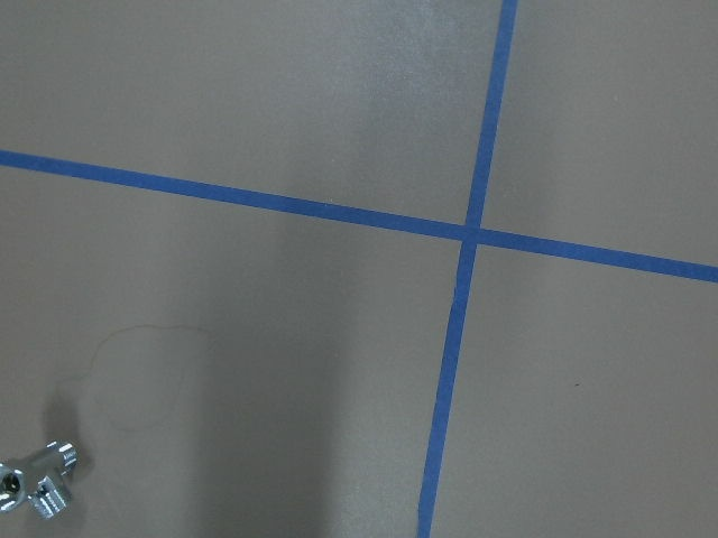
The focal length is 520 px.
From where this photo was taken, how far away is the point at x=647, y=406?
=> 0.328m.
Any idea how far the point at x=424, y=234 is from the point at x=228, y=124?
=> 0.148m.
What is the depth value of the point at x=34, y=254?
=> 0.341m.
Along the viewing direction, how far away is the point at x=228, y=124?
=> 0.342m.
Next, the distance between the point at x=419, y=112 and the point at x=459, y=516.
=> 0.261m.
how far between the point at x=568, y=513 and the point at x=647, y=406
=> 0.085m.
